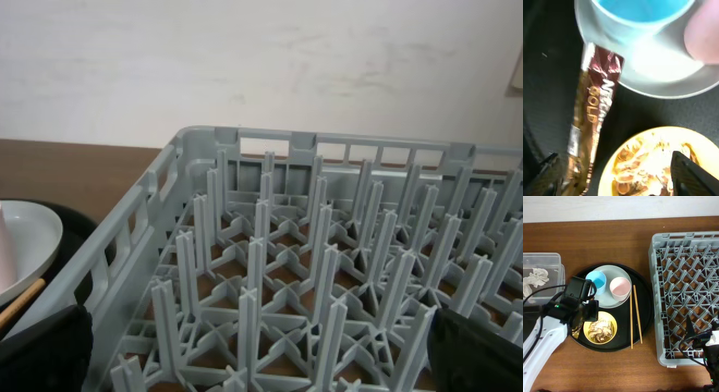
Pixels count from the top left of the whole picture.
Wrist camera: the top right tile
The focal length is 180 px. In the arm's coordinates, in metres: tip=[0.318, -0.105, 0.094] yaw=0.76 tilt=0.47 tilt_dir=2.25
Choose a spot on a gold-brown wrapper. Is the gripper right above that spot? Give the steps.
Gold-brown wrapper: pixel (595, 103)
Going straight down, the gripper lands at: (613, 130)
Offset right in the image ≈ -0.017 m
Offset up in the image ≈ 0.030 m
Image right, in the arm's axes = (cos(yaw), sin(yaw)) = (cos(0.76), sin(0.76)) = (0.725, 0.689)
Image up, in the arm's axes = (-sin(yaw), cos(yaw)) = (-0.689, 0.725)
Move = offset right × image right + offset up × image up = -0.017 × (0.725, 0.689) + 0.030 × (-0.689, 0.725) = (-0.033, 0.010) m
Goal = tip + move = (0.318, -0.105) + (-0.033, 0.010) = (0.285, -0.095) m
Length of the move = √((-0.033)² + 0.010²) = 0.034 m
Lined up (within 0.02 m)? 0.034 ≥ 0.02, so no
